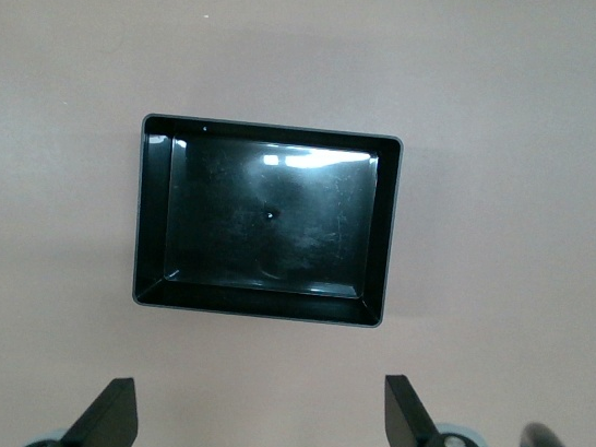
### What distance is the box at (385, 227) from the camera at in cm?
Looks like 56.4 cm.

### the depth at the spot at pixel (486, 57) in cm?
60.1 cm from the camera.

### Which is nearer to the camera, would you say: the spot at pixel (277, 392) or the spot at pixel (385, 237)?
I'd say the spot at pixel (385, 237).

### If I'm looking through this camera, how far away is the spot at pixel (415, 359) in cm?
It's roughly 64.4 cm from the lens.

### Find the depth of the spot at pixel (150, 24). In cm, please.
59.9 cm, roughly.

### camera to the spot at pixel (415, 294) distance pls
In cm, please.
That's 63.5 cm.

